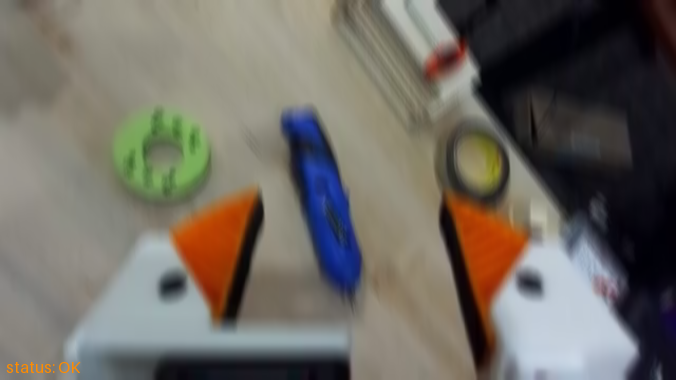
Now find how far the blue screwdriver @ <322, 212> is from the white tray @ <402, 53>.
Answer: About 9.0 inches
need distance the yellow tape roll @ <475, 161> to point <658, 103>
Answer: About 93.8 inches
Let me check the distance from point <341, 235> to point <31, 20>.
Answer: About 14.8 inches
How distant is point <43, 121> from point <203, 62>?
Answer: About 6.5 inches
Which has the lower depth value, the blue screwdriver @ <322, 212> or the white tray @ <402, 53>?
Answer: The blue screwdriver
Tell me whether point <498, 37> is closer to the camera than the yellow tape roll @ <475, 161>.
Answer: No
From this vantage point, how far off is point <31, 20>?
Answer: About 14.9 inches
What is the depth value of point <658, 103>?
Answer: About 87.6 inches
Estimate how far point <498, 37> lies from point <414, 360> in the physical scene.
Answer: About 70.3 inches
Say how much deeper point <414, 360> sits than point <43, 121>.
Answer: About 3.8 inches
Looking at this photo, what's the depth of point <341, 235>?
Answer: About 16.2 inches
